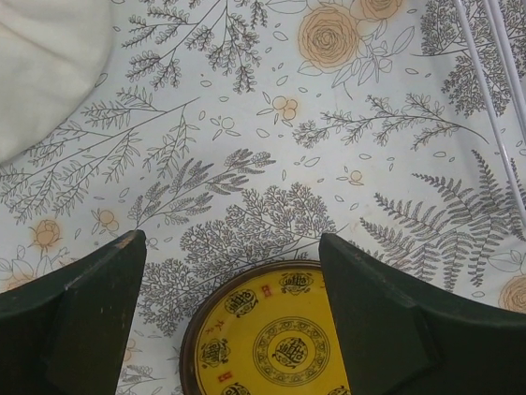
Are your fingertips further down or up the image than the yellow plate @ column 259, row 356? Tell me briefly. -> In the image, the fingertips appear further up.
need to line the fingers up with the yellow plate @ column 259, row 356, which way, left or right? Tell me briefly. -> I'd say right.
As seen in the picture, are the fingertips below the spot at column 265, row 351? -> No.
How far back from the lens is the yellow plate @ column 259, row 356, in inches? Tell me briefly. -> The yellow plate @ column 259, row 356 sits about 10.3 inches away.
